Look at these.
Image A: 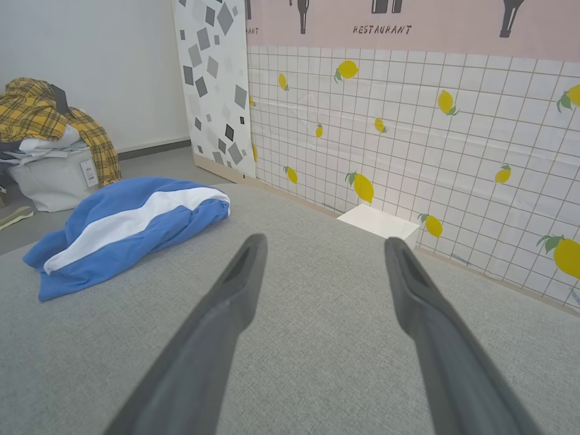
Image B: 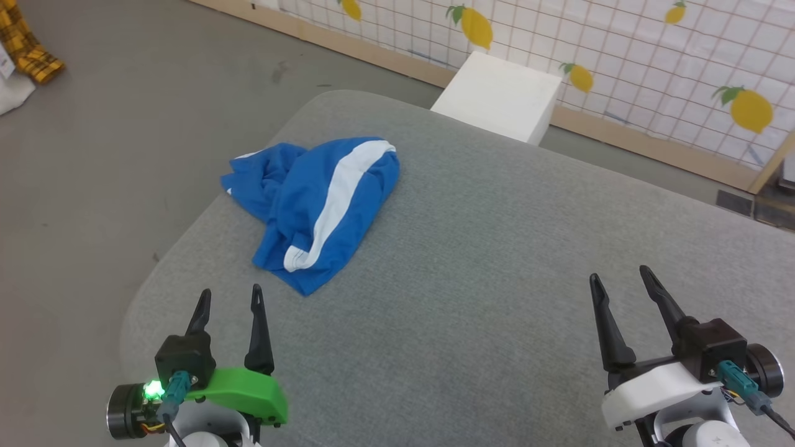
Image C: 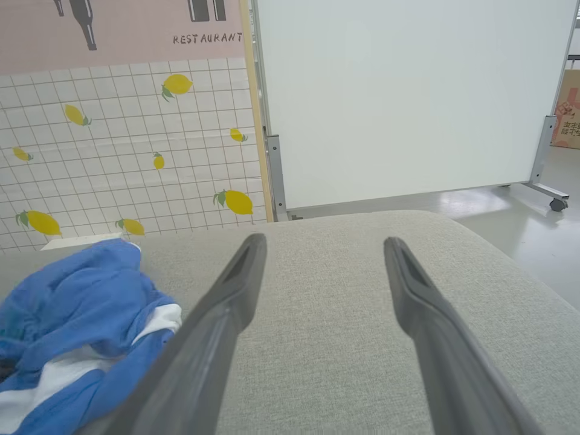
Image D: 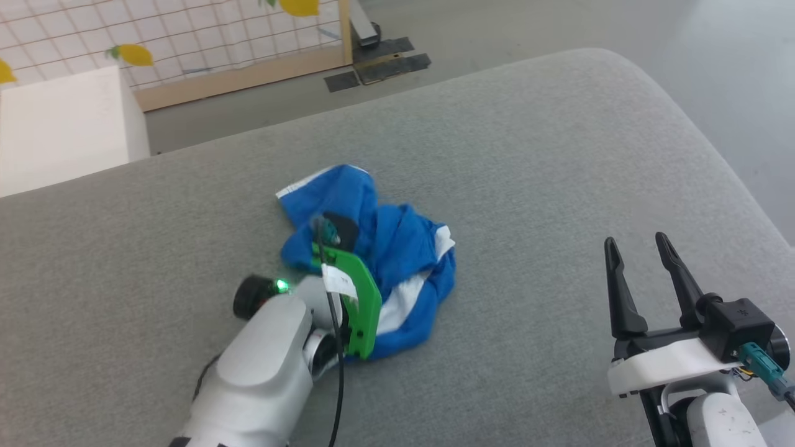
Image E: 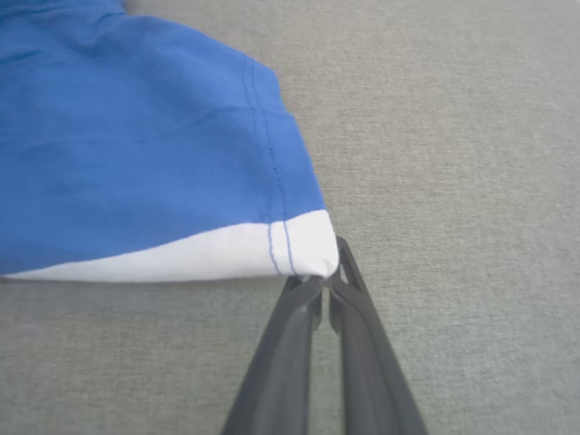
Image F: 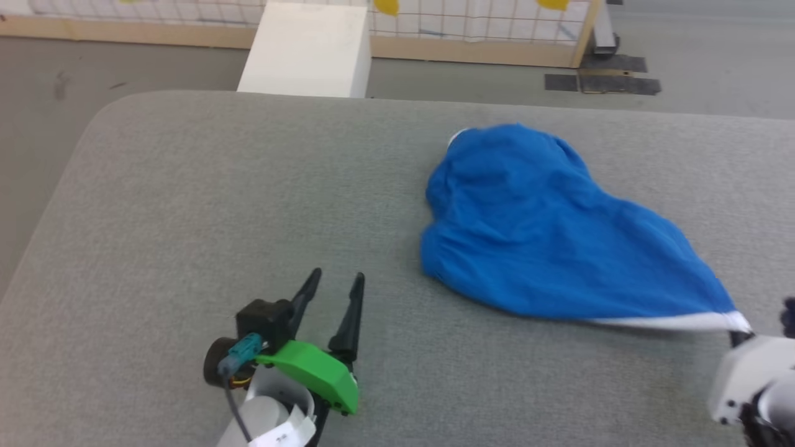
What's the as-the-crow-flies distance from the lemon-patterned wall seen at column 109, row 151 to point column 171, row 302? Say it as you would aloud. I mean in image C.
Seven hundred seventy-three millimetres.
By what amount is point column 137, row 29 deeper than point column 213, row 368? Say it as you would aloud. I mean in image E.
Twenty-nine millimetres.
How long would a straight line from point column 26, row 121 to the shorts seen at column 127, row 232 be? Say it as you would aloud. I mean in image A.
One thousand ninety-four millimetres.
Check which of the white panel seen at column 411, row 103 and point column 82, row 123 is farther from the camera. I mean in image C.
The white panel seen at column 411, row 103.
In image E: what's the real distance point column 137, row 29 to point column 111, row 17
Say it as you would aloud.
Thirty-two millimetres.
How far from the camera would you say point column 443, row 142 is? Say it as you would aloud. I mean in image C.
One thousand one hundred twenty-seven millimetres.
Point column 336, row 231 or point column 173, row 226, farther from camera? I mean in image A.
Point column 336, row 231.
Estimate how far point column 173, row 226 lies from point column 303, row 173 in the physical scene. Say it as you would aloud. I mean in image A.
Eight hundred thirty-one millimetres.
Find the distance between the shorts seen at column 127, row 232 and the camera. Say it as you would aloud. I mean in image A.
Three hundred eighty-eight millimetres.
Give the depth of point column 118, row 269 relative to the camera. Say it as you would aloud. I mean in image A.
Three hundred sixty-three millimetres.
